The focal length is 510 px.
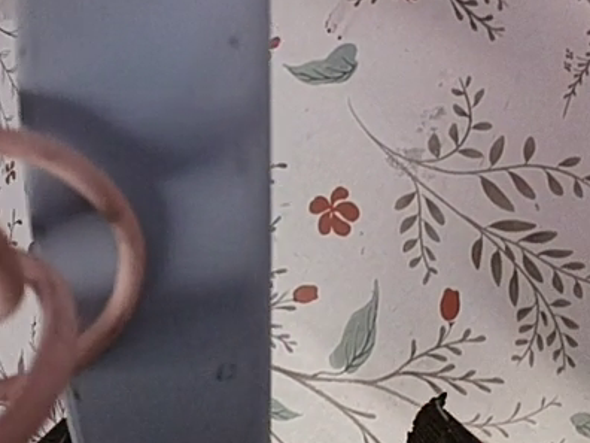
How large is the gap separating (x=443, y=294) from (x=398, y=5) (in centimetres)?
9.3

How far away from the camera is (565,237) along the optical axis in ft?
0.428

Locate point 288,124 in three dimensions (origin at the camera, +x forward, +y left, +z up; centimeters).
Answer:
(17.6, 0.2, 3.4)

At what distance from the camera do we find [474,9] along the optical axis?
0.143 meters

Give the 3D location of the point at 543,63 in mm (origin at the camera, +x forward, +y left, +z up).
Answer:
(133, -74, 45)

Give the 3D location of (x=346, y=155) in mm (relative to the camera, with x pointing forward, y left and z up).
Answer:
(165, -17, 21)

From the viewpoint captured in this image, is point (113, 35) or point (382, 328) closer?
point (113, 35)

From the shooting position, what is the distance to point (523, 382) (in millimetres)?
135

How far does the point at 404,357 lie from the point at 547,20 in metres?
0.111

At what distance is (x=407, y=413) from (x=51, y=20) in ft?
0.486

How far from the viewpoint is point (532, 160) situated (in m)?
0.135

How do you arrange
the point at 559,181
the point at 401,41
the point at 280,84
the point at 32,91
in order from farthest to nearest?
the point at 280,84, the point at 401,41, the point at 559,181, the point at 32,91

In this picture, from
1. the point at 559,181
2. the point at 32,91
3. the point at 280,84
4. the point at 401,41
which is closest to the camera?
the point at 32,91

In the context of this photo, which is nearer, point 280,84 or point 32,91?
point 32,91

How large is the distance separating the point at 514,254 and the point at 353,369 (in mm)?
63

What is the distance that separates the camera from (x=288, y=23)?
0.580ft

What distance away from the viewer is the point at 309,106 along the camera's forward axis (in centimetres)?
17.2

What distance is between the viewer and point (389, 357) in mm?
156

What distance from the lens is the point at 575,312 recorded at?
128 mm

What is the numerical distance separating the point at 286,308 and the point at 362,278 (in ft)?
0.099

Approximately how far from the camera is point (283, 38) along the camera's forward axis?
0.583 ft

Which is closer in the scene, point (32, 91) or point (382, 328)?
point (32, 91)

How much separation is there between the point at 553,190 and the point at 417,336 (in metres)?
0.059
